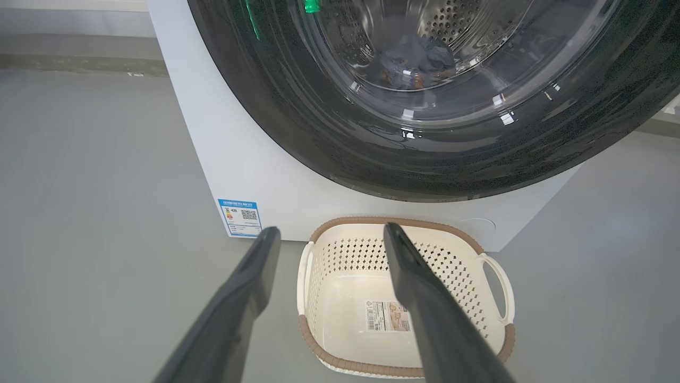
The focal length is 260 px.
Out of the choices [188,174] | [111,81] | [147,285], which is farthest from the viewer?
[111,81]

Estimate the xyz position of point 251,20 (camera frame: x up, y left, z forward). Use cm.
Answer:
(14.4, 7.6, 21.9)

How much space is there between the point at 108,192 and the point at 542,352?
0.832 meters

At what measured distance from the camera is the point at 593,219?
643mm

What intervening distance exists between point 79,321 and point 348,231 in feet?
1.336

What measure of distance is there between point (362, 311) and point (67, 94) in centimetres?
98.5

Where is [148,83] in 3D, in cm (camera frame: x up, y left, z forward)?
(31.8, 58.8, 77.6)

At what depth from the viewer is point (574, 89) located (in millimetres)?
255

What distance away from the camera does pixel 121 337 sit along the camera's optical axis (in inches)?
13.39

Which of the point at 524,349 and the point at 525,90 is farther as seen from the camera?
the point at 524,349

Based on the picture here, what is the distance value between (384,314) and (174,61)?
45.6 centimetres

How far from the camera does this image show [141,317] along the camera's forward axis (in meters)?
0.361

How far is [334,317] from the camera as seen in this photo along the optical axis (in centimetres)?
41.6

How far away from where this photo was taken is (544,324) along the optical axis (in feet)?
1.425

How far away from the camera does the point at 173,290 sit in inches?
15.50

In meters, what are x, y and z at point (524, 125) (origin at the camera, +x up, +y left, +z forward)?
(0.068, -0.207, 0.282)

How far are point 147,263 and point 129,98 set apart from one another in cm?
56.2

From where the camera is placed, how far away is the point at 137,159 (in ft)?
1.861

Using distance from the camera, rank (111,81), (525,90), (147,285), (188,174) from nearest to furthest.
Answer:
(525,90) → (147,285) → (188,174) → (111,81)

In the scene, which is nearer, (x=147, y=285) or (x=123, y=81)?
(x=147, y=285)

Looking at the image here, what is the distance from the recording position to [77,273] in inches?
15.02

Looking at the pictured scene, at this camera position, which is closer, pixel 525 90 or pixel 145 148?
pixel 525 90

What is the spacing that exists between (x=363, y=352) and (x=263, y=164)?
1.019 ft
